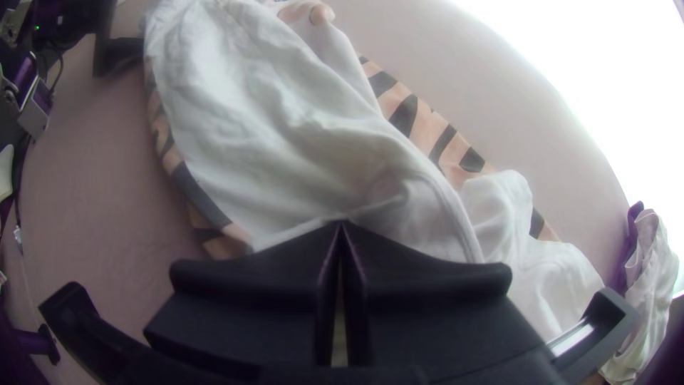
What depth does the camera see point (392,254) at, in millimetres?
61
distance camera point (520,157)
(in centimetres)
17.8
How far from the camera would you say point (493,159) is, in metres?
0.174
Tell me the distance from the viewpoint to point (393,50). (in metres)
0.218
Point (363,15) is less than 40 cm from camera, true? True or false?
True
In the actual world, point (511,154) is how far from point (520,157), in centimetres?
1.1
